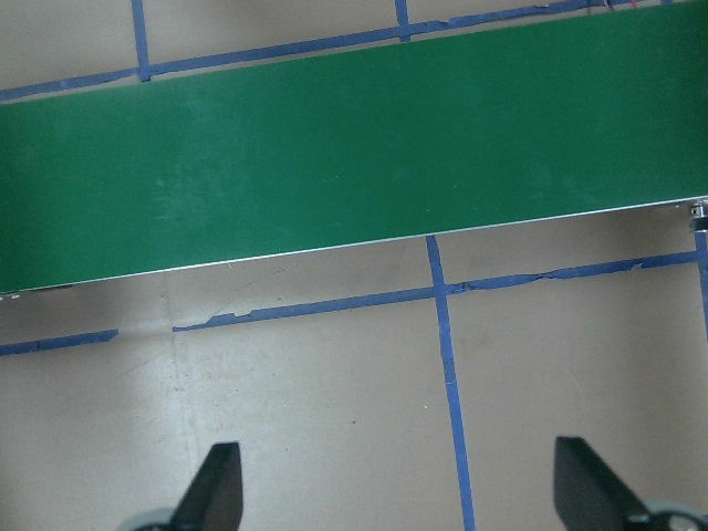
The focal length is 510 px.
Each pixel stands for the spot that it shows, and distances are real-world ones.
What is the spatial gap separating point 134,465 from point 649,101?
548 millimetres

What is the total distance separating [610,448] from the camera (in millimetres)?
470

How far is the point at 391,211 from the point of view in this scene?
399mm

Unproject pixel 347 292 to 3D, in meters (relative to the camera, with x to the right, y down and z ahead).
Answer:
(-0.010, 0.026, 0.475)

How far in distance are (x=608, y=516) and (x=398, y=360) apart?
1.194 feet

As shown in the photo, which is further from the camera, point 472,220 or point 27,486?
point 27,486

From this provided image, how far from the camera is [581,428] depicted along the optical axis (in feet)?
1.545

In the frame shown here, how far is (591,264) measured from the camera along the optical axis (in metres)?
0.468

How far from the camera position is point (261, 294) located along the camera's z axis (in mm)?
478

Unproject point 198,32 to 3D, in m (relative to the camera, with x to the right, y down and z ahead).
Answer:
(-0.148, -0.215, 0.475)

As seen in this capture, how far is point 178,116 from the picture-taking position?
1.335 ft

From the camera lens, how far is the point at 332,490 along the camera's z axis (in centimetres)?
48.0

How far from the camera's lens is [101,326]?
19.04 inches

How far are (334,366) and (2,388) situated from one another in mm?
320

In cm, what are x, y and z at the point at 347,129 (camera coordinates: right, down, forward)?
(-0.8, -10.6, 40.2)

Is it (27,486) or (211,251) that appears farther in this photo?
(27,486)

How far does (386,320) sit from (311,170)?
0.158 meters

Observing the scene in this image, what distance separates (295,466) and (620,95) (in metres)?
0.422

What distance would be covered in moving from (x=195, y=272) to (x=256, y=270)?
5.7 centimetres

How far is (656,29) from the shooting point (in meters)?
0.393
